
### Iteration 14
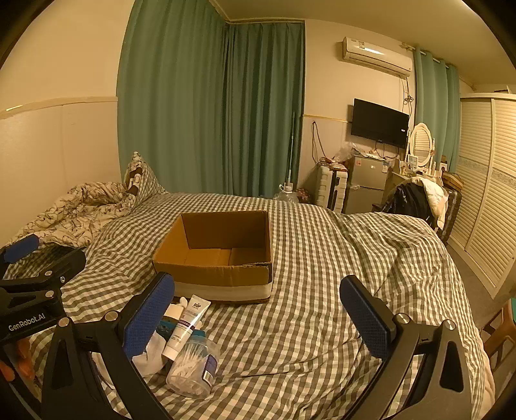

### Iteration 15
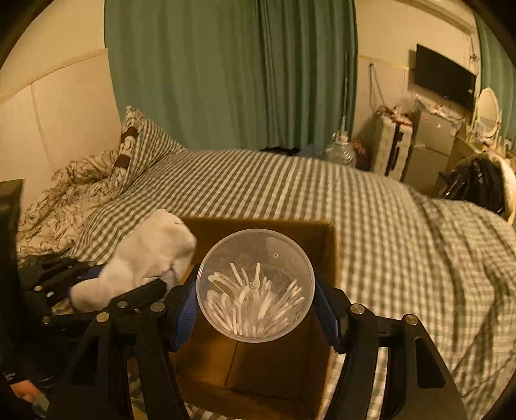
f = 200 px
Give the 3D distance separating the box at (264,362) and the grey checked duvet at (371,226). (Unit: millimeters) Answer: 281 mm
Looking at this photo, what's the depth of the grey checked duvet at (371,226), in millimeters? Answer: 319 mm
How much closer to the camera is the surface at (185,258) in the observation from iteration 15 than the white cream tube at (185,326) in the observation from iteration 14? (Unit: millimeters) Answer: 83 mm
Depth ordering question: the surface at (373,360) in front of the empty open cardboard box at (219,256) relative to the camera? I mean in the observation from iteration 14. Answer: Yes
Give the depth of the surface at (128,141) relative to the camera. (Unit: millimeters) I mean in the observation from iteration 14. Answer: 855 mm
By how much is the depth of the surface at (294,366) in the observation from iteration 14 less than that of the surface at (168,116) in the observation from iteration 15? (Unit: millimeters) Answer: 610 mm
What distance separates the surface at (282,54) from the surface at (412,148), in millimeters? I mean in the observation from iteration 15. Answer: 1495 mm
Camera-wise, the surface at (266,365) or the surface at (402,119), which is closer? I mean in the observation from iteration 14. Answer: The surface at (266,365)
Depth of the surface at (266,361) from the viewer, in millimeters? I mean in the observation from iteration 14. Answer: 248 mm
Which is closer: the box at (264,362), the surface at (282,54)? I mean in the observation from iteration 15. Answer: The box at (264,362)
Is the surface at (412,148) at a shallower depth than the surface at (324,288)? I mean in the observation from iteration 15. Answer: No
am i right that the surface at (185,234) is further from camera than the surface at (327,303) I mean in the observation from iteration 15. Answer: Yes
